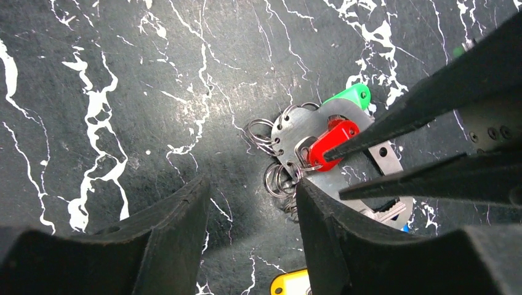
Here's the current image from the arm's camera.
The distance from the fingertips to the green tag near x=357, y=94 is 4.6 inches.
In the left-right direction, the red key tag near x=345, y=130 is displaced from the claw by 2.7 inches to the right.
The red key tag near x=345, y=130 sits 7.7 inches from the camera.
